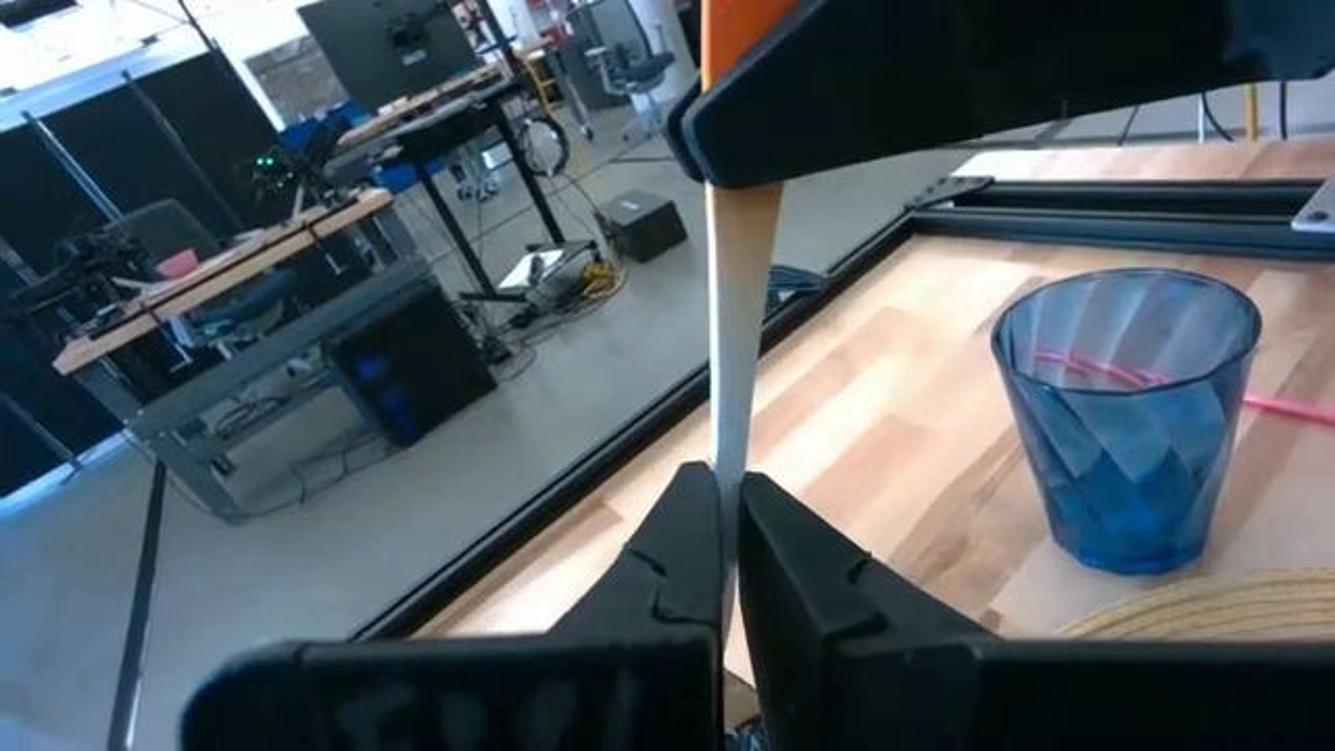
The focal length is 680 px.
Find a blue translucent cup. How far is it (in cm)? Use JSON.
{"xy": [1127, 420], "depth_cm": 24.8}
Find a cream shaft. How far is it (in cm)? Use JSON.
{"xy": [731, 313], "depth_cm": 9.4}
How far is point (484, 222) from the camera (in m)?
4.428
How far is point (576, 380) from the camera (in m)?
2.671
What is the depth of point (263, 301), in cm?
291.9
